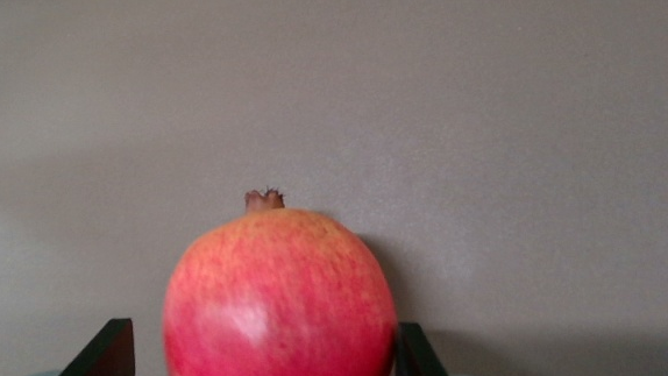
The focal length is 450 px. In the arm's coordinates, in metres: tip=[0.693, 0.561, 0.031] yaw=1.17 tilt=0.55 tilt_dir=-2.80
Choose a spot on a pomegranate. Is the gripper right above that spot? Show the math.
Pomegranate: pixel (278, 323)
Spot straight below the gripper: (268, 332)
Error right in the picture: about 0.022 m
Error up in the picture: about 0.005 m
Picture right, in the arm's axes = (cos(yaw), sin(yaw)) = (cos(1.17), sin(1.17)) = (0.390, 0.921)
Picture up, in the arm's axes = (-sin(yaw), cos(yaw)) = (-0.921, 0.390)
Move = error right * picture right + error up * picture up = 0.022 * (0.390, 0.921) + 0.005 * (-0.921, 0.390) = (0.004, 0.022) m
New position = tip + move = (0.693, 0.561) + (0.004, 0.022) = (0.697, 0.583) m
Distance to move = sqrt(0.004^2 + 0.022^2) = 0.022 m
Lined up (within 0.02 m)? 0.022 >= 0.02, so no
